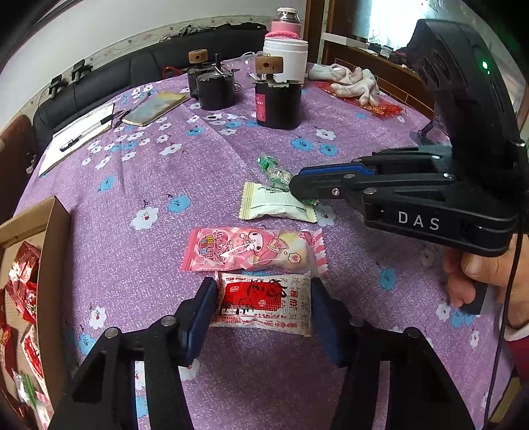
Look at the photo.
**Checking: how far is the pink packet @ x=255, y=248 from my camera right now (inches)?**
Its depth is about 5.0 inches.

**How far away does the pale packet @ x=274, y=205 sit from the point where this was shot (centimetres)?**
About 15.0 centimetres from the camera.

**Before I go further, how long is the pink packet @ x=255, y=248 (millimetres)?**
93 millimetres or so.

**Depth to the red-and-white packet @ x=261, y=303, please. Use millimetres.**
108 millimetres.

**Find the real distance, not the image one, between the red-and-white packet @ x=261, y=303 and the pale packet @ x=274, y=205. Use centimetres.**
Looks like 7.3 centimetres.

